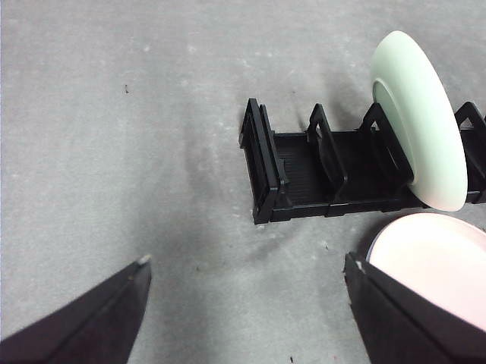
How far to go forward till I'm level with the rack @ (320, 171) (centimeters)? Answer: 30.4
Is the rack @ (320, 171) rightward of where the gripper currently is? Answer yes or no. Answer: yes
